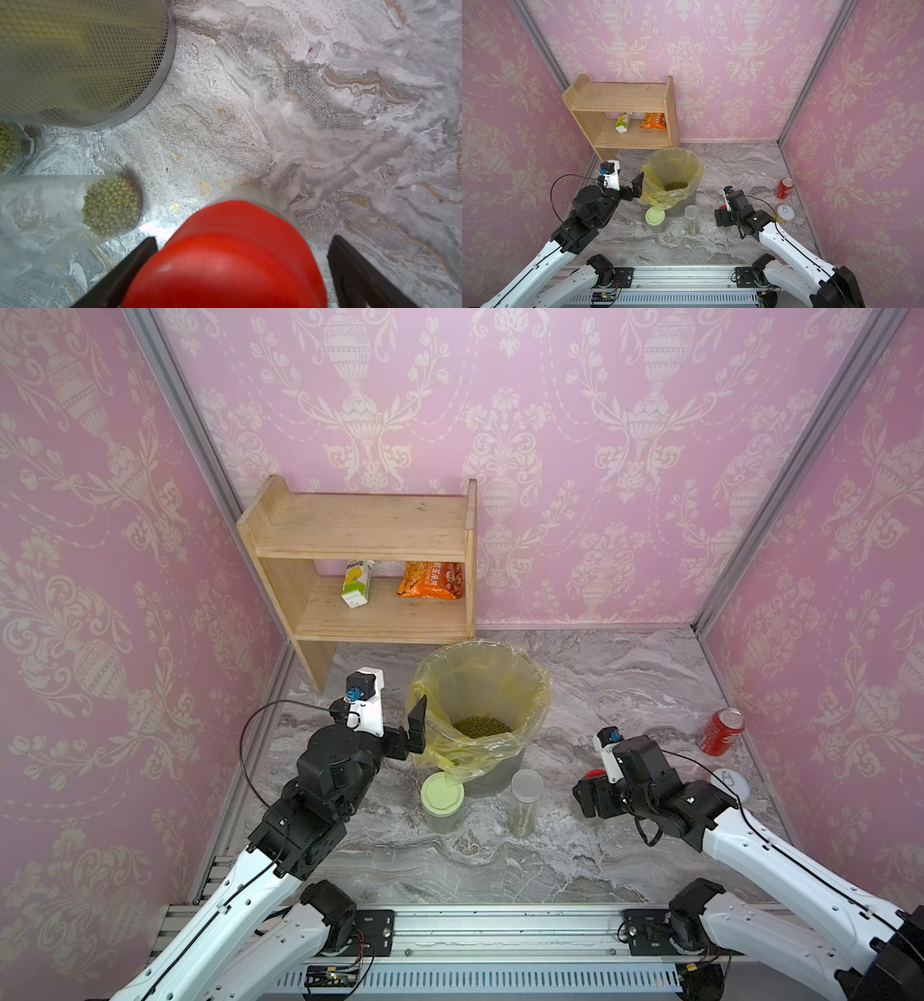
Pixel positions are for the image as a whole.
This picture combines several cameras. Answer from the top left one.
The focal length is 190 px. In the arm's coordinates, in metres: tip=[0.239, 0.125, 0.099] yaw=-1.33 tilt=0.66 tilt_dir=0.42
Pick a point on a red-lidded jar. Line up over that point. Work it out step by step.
Red-lidded jar: pixel (232, 252)
Going straight down, the gripper lands at: (254, 214)
Error right in the picture: about 0.003 m
Error up in the picture: about 0.013 m, after correcting for the viewing angle (in raw pixels, the point is below the landing spot)
Picture right, in the arm's axes = (cos(yaw), sin(yaw)) = (cos(-1.33), sin(-1.33)) = (0.238, -0.971)
Picture up, in the arm's axes = (-sin(yaw), cos(yaw)) = (0.971, 0.238)
Move = error right * picture right + error up * picture up = 0.003 * (0.238, -0.971) + 0.013 * (0.971, 0.238) = (0.013, 0.000) m
Goal = tip + move = (0.239, 0.125) + (0.013, 0.000) = (0.252, 0.125) m
Length of the move = sqrt(0.013^2 + 0.000^2) = 0.013 m
Lined up already (within 0.02 m)? 0.013 < 0.02, so yes
